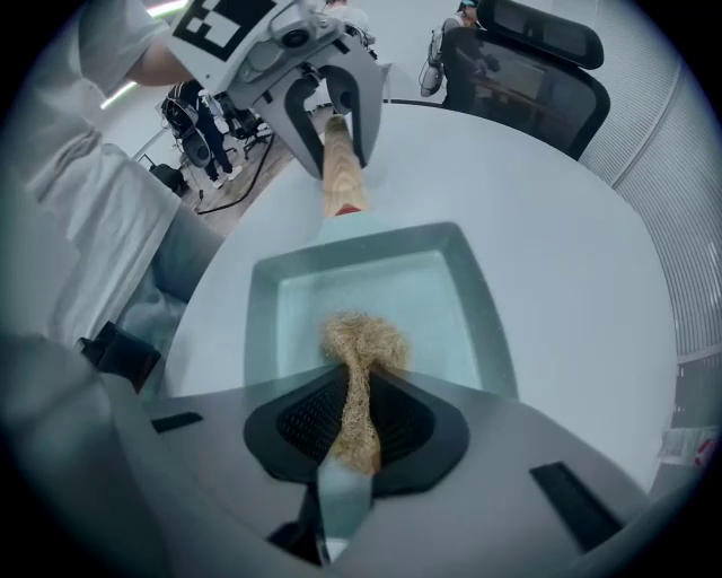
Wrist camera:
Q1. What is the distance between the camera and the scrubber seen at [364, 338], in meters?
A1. Maybe 0.109m.

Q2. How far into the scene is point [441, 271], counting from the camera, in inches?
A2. I'd say 5.0in.

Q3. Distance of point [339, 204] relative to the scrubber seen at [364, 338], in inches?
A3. Around 3.8in, point to point.

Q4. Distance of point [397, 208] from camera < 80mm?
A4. no

